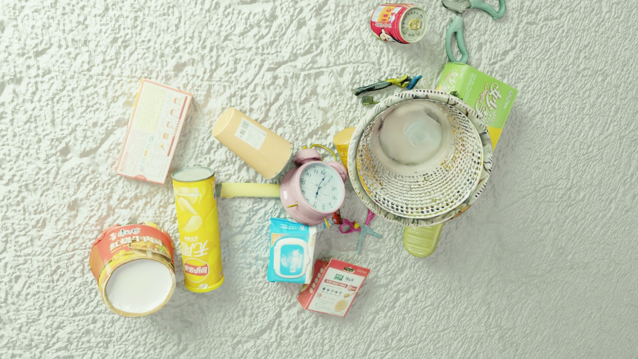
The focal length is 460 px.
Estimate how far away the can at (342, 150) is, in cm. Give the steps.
Edge pixels: (351, 126), (365, 189)
Actual size across the view ≈ 12.5 cm
Apparent size = √((365 − 351)² + (189 − 126)²) = 65 px
Depth = focal length × actual size / apparent size = 460 × 12.5 / 65 = 88.5 cm
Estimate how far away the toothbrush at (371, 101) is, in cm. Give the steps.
Edge pixels: (361, 100), (458, 95)
Actual size across the view ≈ 18.6 cm
Apparent size = √((458 − 361)² + (100 − 95)²) = 97 px
Depth = focal length × actual size / apparent size = 460 × 18.6 / 97 = 88.2 cm
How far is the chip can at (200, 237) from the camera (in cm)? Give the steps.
Edge pixels: (192, 166), (207, 292)
Actual size across the view ≈ 21.8 cm
Apparent size = √((207 − 192)² + (292 − 166)²) = 127 px
Depth = focal length × actual size / apparent size = 460 × 21.8 / 127 = 79.0 cm
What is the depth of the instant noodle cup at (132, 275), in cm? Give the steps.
Edge pixels: (133, 223), (133, 317)
Actual size across the view ≈ 15.3 cm
Apparent size = 317 − 223 = 94 px
Depth = focal length × actual size / apparent size = 460 × 15.3 / 94 = 74.9 cm
